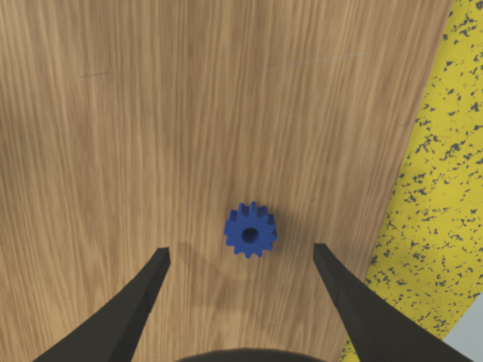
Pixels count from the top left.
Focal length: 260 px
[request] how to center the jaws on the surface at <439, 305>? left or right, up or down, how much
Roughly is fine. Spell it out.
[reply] right five inches and down two inches
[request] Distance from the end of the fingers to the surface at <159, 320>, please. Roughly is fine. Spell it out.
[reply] three inches
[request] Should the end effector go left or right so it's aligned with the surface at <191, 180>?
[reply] left
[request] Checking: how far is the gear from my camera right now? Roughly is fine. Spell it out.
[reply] five inches
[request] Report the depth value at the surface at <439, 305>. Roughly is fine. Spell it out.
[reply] six inches
